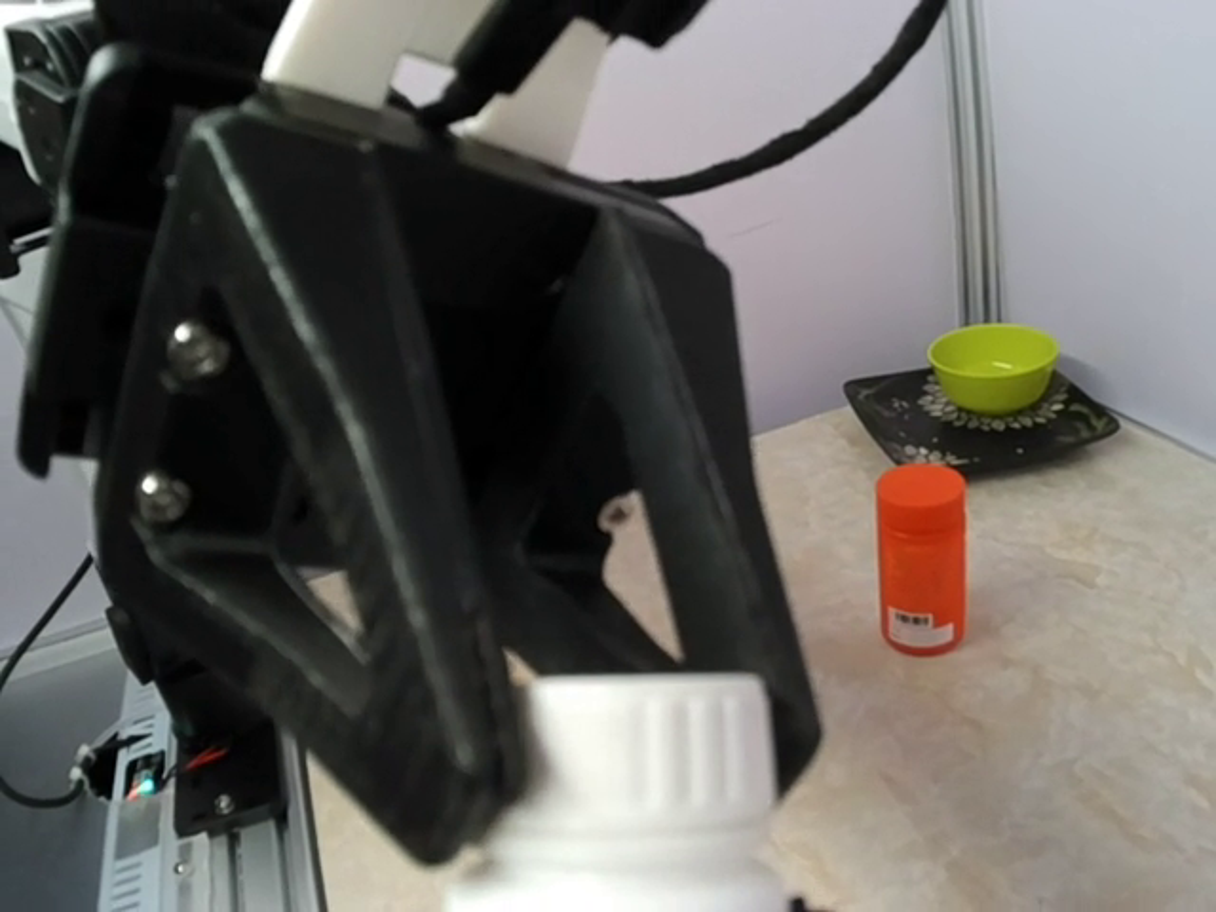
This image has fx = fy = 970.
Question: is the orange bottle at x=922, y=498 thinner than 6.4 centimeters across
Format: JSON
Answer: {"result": true}

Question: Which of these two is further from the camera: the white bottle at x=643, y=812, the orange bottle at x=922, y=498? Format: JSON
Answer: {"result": "orange bottle"}

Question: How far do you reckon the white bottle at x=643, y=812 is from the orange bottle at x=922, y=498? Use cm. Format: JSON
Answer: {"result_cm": 48.6}

